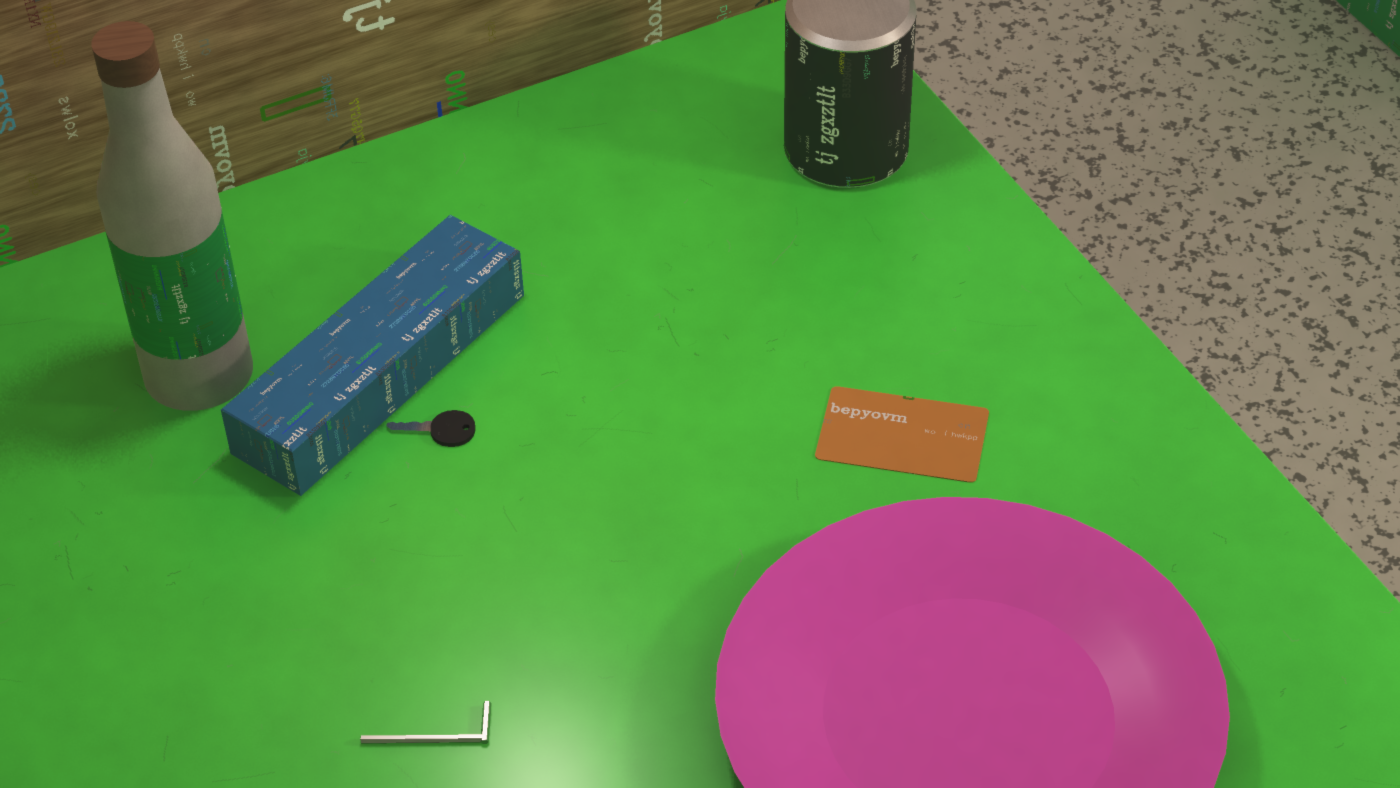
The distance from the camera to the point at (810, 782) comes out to 1.2 m.
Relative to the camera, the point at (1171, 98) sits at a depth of 2.7 m.
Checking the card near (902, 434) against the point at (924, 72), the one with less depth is the card near (902, 434).
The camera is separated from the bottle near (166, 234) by 1.3 m.
